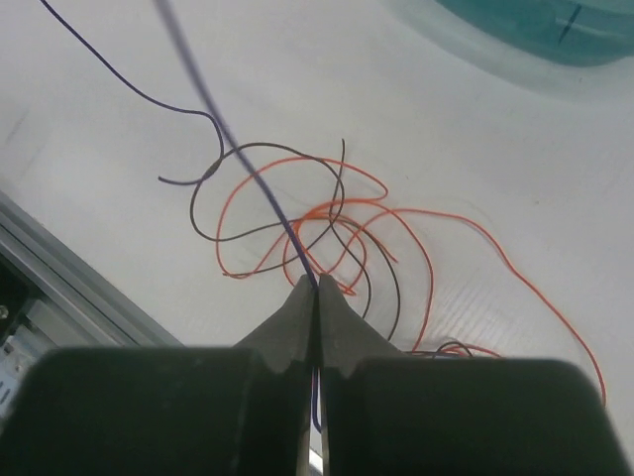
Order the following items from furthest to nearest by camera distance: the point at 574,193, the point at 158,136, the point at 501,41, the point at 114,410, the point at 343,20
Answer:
the point at 158,136
the point at 343,20
the point at 501,41
the point at 574,193
the point at 114,410

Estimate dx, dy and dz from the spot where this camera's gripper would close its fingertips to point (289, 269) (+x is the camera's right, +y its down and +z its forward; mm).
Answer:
(-23, 4, 176)

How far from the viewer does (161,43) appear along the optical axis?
37.8 centimetres

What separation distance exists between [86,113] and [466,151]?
365mm

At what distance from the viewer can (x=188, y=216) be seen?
1.148ft

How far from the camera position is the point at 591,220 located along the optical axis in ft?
0.93

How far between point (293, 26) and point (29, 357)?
1.302 feet

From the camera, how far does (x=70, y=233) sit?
1.228 ft

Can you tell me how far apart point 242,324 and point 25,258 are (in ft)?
0.79

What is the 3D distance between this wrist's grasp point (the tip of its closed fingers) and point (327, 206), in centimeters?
18.2

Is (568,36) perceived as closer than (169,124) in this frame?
Yes

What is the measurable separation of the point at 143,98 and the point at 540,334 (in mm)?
404

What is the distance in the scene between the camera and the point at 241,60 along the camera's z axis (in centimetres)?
35.7

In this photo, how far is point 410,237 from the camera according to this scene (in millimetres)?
308

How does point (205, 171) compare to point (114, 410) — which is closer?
point (114, 410)

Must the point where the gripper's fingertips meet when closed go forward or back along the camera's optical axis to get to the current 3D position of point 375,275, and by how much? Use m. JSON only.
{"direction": "forward", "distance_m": 0.161}

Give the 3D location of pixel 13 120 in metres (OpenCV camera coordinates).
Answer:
(-0.323, -0.130, 0.405)

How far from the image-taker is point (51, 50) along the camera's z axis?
0.41 meters

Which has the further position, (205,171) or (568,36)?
(205,171)

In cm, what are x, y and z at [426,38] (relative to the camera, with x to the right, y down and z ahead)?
(9.2, -17.4, 32.5)

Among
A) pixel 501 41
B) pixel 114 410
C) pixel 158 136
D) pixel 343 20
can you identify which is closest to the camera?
pixel 114 410

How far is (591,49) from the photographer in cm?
23.1

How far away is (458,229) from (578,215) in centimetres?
8.7

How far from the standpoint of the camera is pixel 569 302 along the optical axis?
280 mm

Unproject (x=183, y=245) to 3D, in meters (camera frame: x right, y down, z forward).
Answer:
(-0.121, 0.002, 0.348)

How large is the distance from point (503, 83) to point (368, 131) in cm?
11.4

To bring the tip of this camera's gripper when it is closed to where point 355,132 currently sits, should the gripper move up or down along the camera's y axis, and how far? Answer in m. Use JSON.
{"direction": "up", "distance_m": 0.111}
